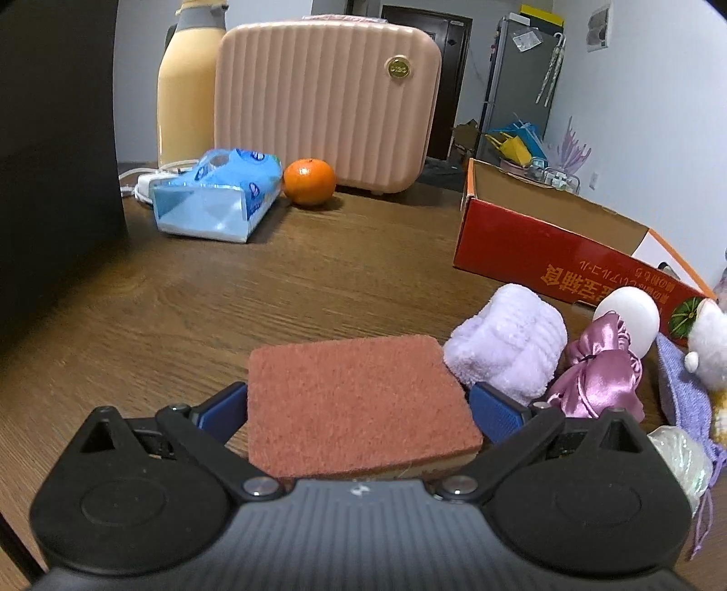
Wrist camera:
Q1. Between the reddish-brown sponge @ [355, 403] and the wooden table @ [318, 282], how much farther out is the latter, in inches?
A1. 5.1 inches.

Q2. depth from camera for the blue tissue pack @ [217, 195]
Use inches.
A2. 10.6 inches.

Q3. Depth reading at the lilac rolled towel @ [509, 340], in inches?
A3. 6.0 inches.

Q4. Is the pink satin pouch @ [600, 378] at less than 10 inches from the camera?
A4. Yes.

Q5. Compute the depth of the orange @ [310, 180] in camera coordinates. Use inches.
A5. 14.2 inches.

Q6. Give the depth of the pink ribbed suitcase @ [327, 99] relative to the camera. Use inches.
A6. 14.3 inches.

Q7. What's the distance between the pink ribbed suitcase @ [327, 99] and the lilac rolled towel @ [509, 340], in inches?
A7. 14.2 inches.

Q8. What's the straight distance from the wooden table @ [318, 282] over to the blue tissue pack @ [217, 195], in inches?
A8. 4.8 inches.

